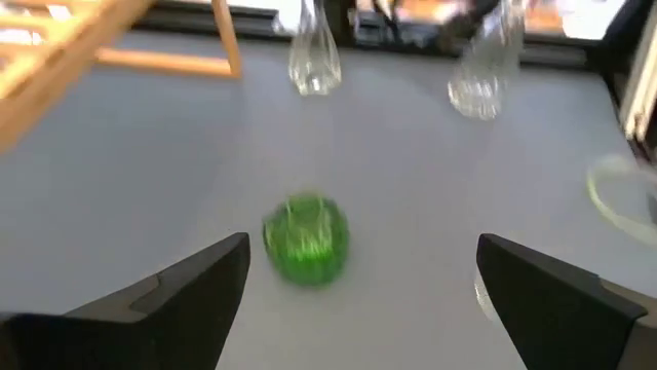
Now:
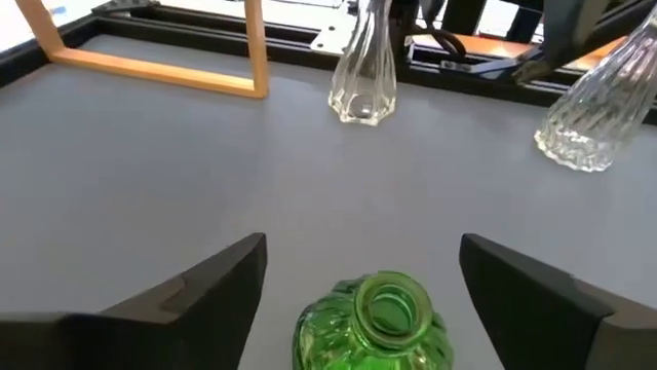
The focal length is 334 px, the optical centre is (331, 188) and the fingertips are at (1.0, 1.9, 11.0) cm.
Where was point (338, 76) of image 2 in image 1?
[293, 56]
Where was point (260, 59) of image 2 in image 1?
[232, 46]
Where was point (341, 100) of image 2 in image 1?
[298, 76]
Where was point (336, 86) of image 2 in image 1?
[293, 65]
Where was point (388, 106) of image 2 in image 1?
[336, 78]
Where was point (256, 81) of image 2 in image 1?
[231, 66]
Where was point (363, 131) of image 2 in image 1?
[318, 100]
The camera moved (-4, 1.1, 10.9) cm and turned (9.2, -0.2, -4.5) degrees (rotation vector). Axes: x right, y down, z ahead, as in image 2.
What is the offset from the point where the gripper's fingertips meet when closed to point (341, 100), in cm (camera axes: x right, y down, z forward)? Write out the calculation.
Same point in image 1: (298, 76)
Lens distortion: small
With the camera's turn undone = (298, 76) rotated by (-9.2, 0.2, 4.5) degrees = (307, 131)
Shift in x = 307 - 341 = -34 px
Pixels from centre = 307 - 331 = -24 px
Depth = (focal length * move right - pixels from centre * move ahead) / shift = (334 * (-4) - (-24) * 10.9) / (-34) = (-1336 - (-261.6)) / (-34) = -1074.4 / (-34) = 31.6 cm
Right of the camera = (x - centre x) * depth / focal length = (341 - 331) * 31.6 / 334 = 0.9 cm
Down from the camera = (y - centre y) * depth / focal length = (100 - 188) * 31.6 / 334 = -8.3 cm
From the fingertips = (right, down, depth) - fingertips = (0.9, -8.3, 31.6) - (1.0, 1.9, 11.0) = (-0.1, -10.2, 20.6) cm
If I closed now, would that point be between the fingertips? no
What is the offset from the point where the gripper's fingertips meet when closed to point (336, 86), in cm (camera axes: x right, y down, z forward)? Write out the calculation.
Same point in image 1: (293, 65)
Lens distortion: small
With the camera's turn undone = (293, 65) rotated by (-9.2, 0.2, 4.5) degrees = (303, 121)
Shift in y = 121 - 86 = 35 px
Pixels from centre = 121 - 188 = -67 px
Depth = (focal length * move down - pixels from centre * move ahead) / shift = (334 * 1.1 - (-67) * 10.9) / 35 = (367.4 - (-730.3)) / 35 = 1097.7 / 35 = 31.4 cm
Right of the camera = (x - centre x) * depth / focal length = (336 - 331) * 31.4 / 334 = 0.5 cm
Down from the camera = (y - centre y) * depth / focal length = (86 - 188) * 31.4 / 334 = -9.6 cm
From the fingertips = (right, down, depth) - fingertips = (0.5, -9.6, 31.4) - (1.0, 1.9, 11.0) = (-0.5, -11.5, 20.4) cm
If I closed now, would that point be between the fingertips? no
